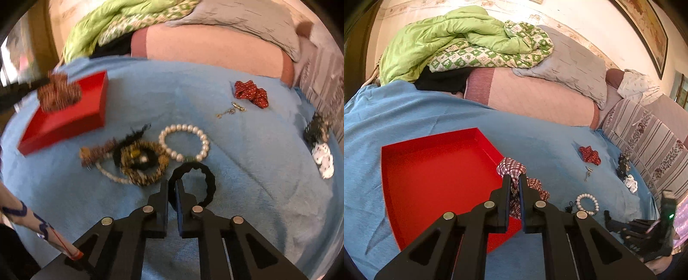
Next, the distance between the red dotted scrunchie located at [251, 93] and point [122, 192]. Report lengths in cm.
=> 31.0
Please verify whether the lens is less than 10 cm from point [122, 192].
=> no
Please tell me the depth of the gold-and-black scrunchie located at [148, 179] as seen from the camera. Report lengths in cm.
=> 14.3
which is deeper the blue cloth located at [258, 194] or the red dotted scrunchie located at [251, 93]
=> red dotted scrunchie
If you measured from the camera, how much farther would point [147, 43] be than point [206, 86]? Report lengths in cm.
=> 14.3
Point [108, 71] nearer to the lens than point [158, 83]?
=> no
